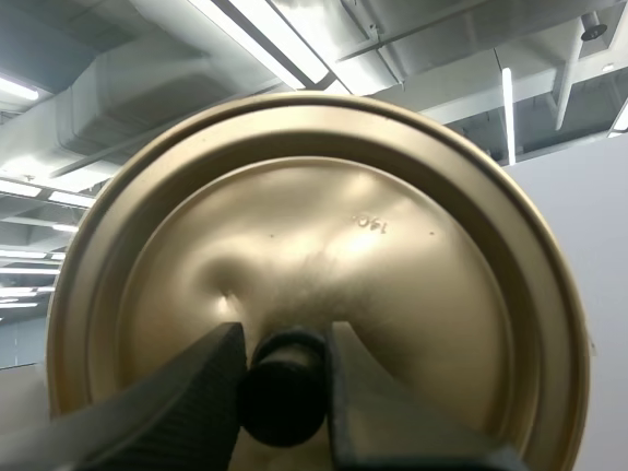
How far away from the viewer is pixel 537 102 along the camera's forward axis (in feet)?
11.605

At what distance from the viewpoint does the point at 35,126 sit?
3.000 meters

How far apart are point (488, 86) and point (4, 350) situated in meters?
5.646

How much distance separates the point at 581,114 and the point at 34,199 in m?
4.887

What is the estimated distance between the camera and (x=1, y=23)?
8.018 ft

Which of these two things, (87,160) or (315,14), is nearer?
(315,14)

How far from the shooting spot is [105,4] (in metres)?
2.389

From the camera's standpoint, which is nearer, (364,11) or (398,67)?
(364,11)

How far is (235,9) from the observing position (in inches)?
62.04

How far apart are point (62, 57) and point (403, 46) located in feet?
7.081

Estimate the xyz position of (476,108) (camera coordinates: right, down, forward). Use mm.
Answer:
(1299, -1012, 3322)

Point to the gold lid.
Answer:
[345,246]

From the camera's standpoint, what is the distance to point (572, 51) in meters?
2.818

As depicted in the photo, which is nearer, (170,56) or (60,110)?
(170,56)

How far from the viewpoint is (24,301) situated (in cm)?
511.4

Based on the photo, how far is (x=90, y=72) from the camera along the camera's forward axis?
2749 millimetres

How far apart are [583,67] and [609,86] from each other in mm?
740

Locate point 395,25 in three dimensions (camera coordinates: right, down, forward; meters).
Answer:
(0.446, -1.142, 2.275)
